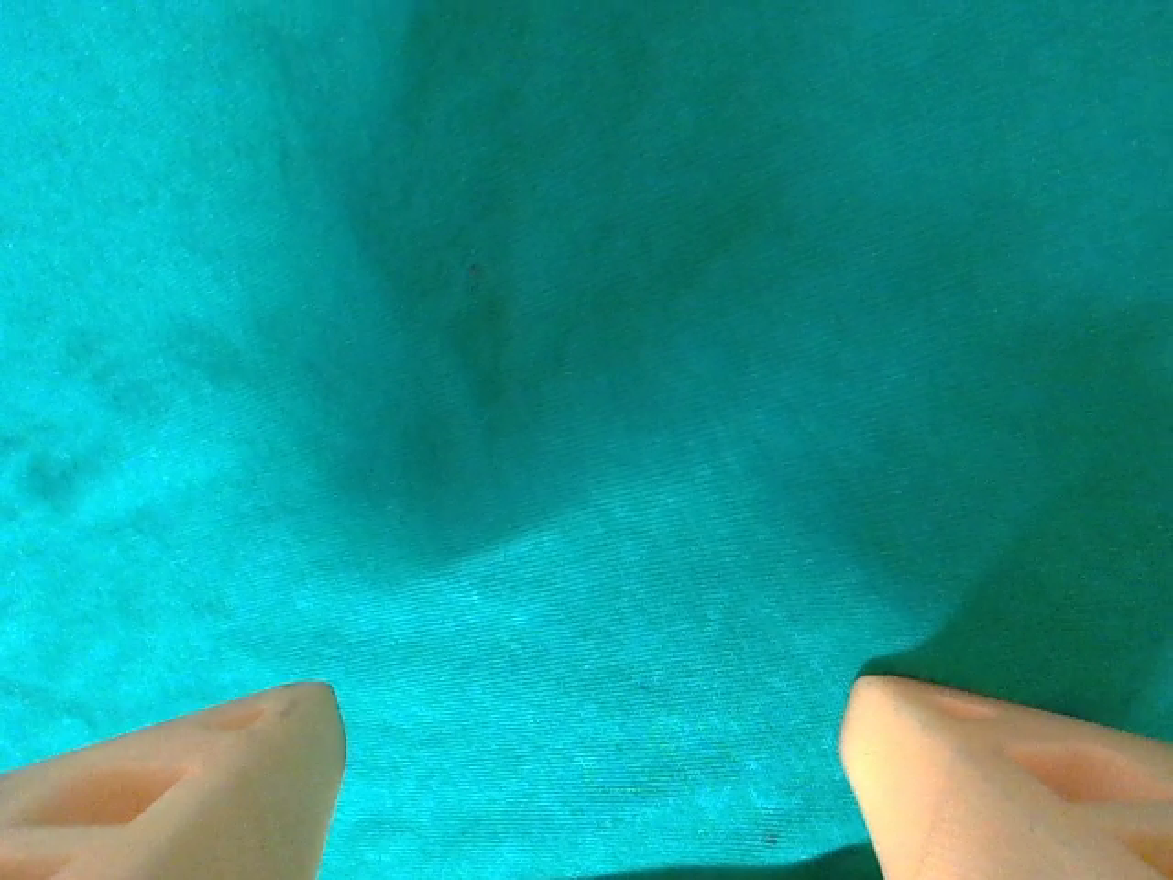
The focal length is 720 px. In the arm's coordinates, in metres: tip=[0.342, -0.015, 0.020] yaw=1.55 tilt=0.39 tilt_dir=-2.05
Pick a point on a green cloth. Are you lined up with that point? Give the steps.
Green cloth: pixel (583, 384)
Spot straight below the gripper: (621, 675)
Gap right in the image ≈ -0.005 m
Gap up in the image ≈ 0.041 m
Image right, in the arm's axes = (cos(yaw), sin(yaw)) = (cos(1.55), sin(1.55)) = (0.021, 1.000)
Image up, in the arm's axes = (-sin(yaw), cos(yaw)) = (-1.000, 0.021)
Move = gap right × image right + gap up × image up = -0.005 × (0.021, 1.000) + 0.041 × (-1.000, 0.021) = (-0.041, -0.004) m
Goal = tip + move = (0.342, -0.015) + (-0.041, -0.004) = (0.301, -0.019) m
Length of the move = √((-0.041)² + (-0.004)²) = 0.041 m
Lined up (within 0.02 m)? 0.041 ≥ 0.02, so no
